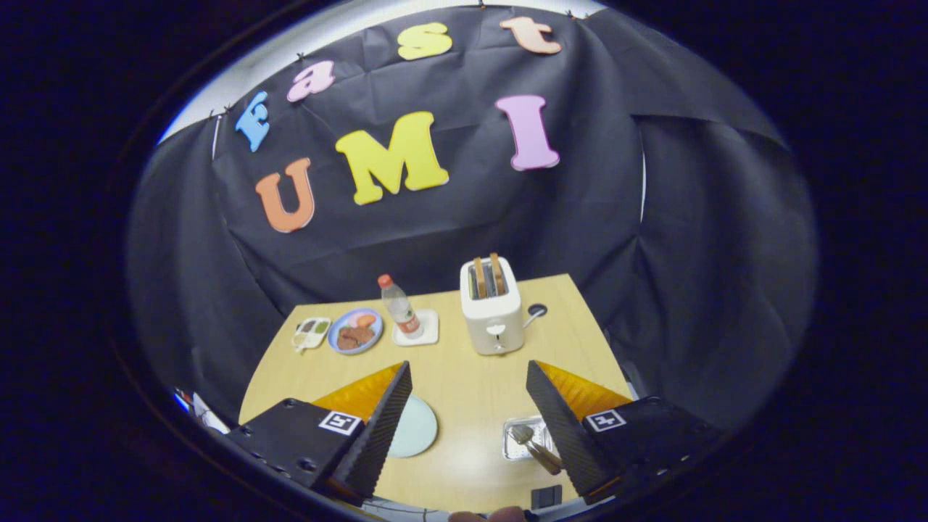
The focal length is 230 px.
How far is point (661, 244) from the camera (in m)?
0.581
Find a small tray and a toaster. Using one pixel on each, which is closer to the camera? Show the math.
Small tray: at (310, 333), depth ≈ 63.0 cm
Toaster: at (493, 312), depth ≈ 43.5 cm
Comparison: 43.5 < 63.0
Closer to the camera: toaster
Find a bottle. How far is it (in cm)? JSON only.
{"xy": [400, 308], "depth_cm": 53.8}
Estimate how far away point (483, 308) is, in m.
0.447
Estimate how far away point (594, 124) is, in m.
0.534
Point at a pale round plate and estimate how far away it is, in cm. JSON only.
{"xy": [417, 428], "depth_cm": 35.4}
